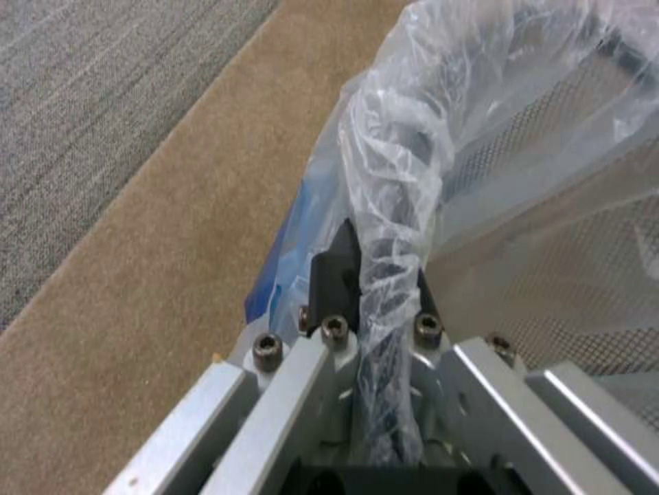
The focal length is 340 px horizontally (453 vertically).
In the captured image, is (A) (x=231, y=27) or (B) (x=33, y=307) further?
(A) (x=231, y=27)

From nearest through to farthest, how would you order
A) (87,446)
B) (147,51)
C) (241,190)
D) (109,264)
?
(87,446)
(109,264)
(241,190)
(147,51)

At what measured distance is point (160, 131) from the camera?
0.500 meters

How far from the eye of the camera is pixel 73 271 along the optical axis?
15.73 inches

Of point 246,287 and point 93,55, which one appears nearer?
point 246,287

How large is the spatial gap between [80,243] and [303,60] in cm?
41.6

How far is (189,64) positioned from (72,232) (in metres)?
0.275

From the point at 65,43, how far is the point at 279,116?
1.170ft

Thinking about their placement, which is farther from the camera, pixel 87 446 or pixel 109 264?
pixel 109 264

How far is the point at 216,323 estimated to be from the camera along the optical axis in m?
0.405

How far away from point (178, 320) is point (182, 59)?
1.160 ft

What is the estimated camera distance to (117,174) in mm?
461

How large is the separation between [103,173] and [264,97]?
0.836ft

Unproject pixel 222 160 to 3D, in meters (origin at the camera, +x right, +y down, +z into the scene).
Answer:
(-0.158, -0.098, 0.497)

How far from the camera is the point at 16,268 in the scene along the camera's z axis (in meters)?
0.392

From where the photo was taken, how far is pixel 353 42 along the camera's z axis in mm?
657

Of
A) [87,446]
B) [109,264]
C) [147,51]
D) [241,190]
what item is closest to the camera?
[87,446]

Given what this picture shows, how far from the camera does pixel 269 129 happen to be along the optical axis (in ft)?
1.755

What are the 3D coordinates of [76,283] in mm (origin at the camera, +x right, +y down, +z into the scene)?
(-301, 32, 395)

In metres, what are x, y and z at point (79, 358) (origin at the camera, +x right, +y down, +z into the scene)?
(-0.274, 0.092, 0.365)

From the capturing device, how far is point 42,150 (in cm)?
45.6

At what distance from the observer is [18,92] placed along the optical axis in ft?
1.593

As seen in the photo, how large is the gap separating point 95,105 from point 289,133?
0.957 feet
